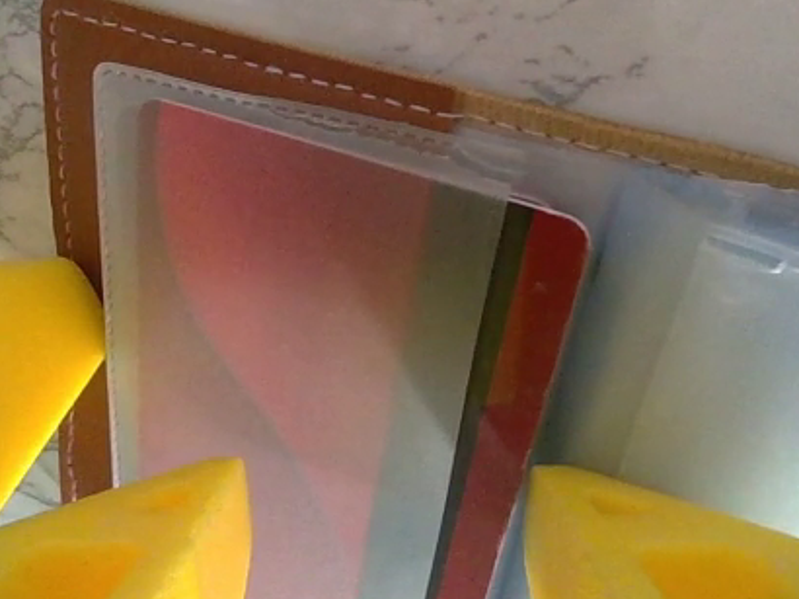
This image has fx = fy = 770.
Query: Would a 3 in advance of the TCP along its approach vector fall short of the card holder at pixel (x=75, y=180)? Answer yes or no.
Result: No.
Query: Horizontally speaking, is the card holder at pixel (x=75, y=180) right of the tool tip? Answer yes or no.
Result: No.
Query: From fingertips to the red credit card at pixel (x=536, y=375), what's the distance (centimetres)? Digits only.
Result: 2.4
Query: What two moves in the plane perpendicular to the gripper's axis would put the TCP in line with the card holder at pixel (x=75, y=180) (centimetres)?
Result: 4.5 left, 3.0 up
